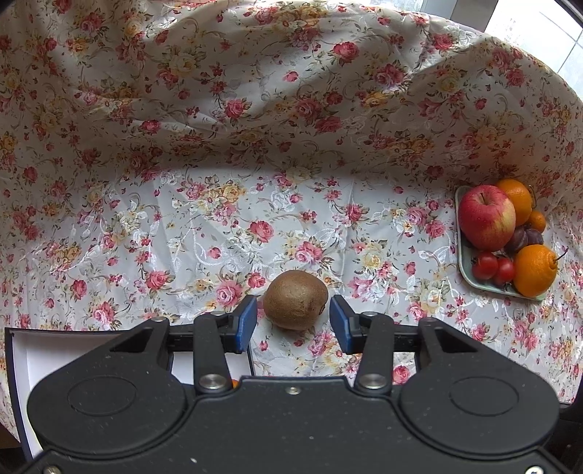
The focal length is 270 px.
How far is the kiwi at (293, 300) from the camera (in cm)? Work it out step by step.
Real size ≈ 5.3 cm
Opposite edges: (277, 326), (311, 274)
Size in pixels = √((311 - 277)² + (326 - 274)²) = 62 px
Distance = focal length × real size / size in pixels = 270 × 5.3 / 62 = 23.1 cm
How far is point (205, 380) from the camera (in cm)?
6.0
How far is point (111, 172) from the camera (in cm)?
29.7
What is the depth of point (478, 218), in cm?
24.2
